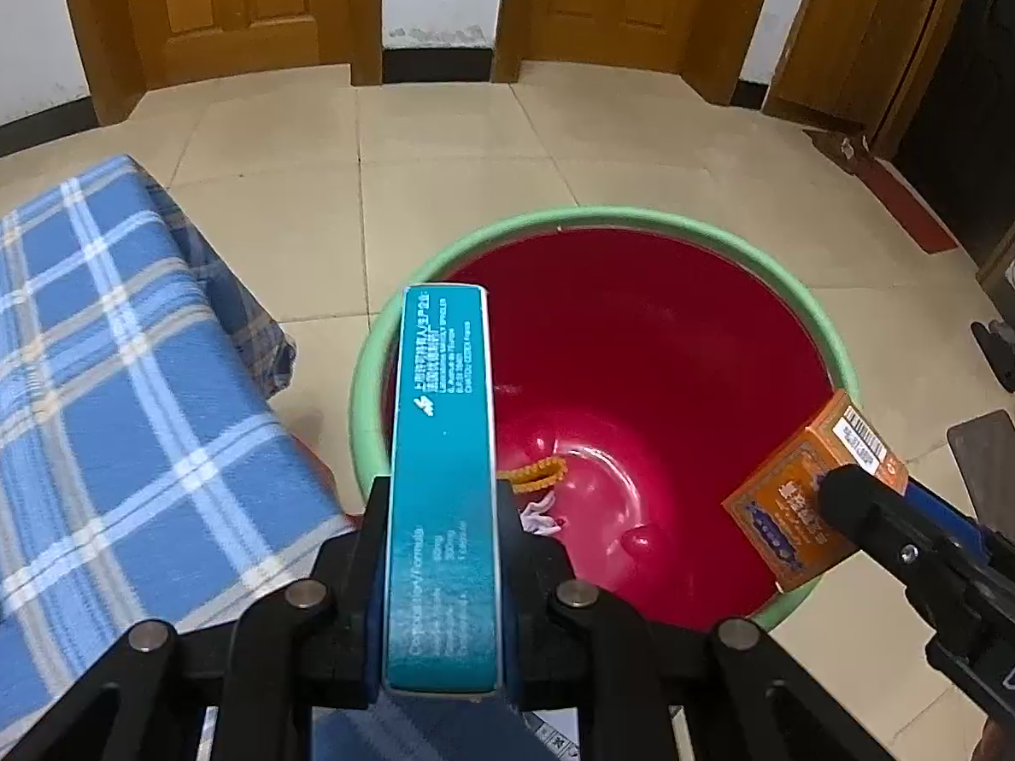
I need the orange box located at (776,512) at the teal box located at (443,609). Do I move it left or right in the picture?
left
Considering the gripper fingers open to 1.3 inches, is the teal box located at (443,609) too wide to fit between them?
no
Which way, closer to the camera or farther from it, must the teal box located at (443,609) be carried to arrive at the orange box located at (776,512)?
farther
